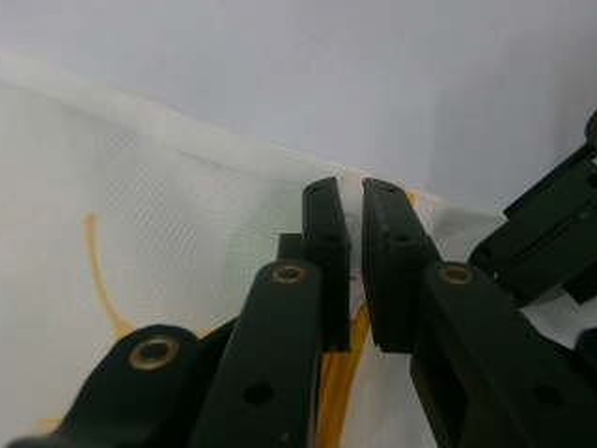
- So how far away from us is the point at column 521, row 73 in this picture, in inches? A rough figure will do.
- 5 inches
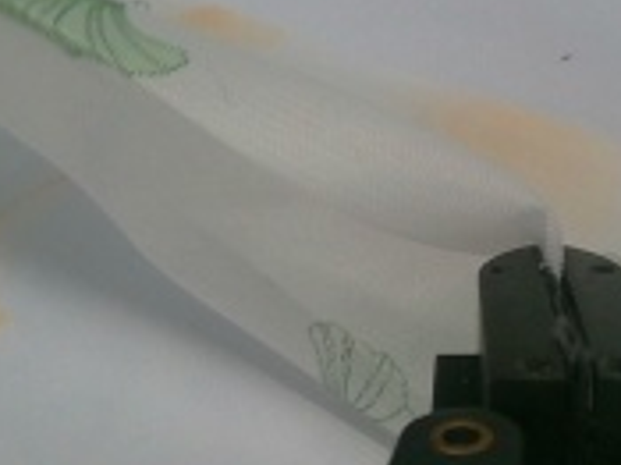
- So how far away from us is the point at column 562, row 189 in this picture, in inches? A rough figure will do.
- 6 inches
